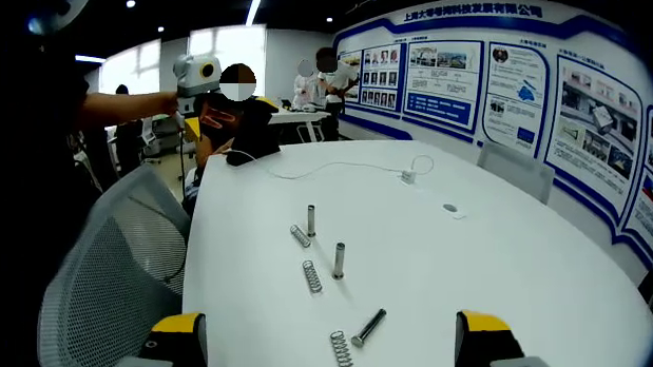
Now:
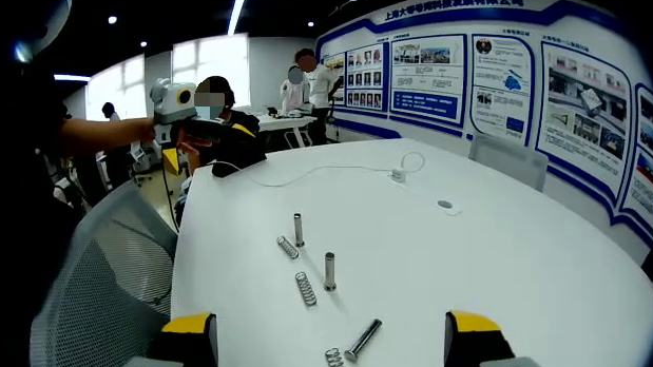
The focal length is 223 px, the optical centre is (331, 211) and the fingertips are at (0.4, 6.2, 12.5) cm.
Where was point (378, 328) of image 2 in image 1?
[383, 317]
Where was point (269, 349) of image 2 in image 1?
[276, 330]
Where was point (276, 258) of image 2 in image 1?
[288, 246]
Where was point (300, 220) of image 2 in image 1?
[313, 212]
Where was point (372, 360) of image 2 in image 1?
[376, 346]
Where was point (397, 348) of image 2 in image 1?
[399, 337]
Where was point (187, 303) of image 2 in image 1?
[197, 285]
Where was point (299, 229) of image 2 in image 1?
[311, 220]
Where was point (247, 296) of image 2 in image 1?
[257, 280]
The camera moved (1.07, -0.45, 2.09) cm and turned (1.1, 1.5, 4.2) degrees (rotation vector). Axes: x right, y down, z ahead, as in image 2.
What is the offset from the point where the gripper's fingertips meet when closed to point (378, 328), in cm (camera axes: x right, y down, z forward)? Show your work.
In image 1: (383, 317)
Lens distortion: too large to triangulate
Estimated depth ≈ 22.9 cm
Right of the camera ≈ 5.3 cm
Down from the camera ≈ 13.5 cm
Offset = (right, down, depth) − fingertips = (5.3, 13.5, 22.9) − (0.4, 6.2, 12.5) = (4.9, 7.3, 10.4) cm
Would the fingertips close on that exact spot? no
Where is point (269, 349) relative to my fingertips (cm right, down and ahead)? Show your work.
In image 1: (276, 330)
Lens distortion: too large to triangulate
Estimated depth ≈ 20.6 cm
Right of the camera ≈ -6.9 cm
Down from the camera ≈ 15.3 cm
Offset = (right, down, depth) − fingertips = (-6.9, 15.3, 20.6) − (0.4, 6.2, 12.5) = (-7.3, 9.1, 8.1) cm
Would the fingertips close on that exact spot? no
